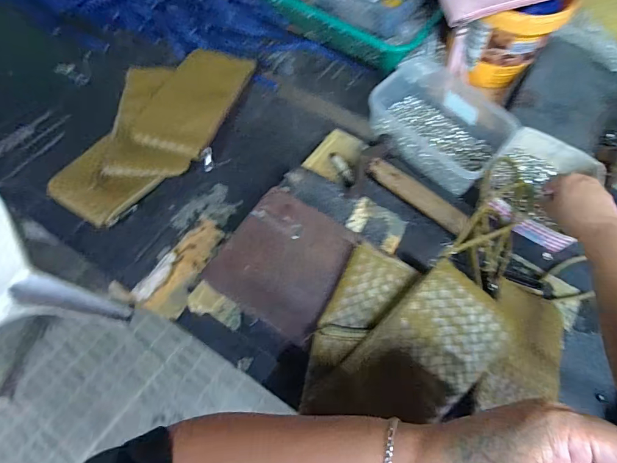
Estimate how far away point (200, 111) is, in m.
0.538
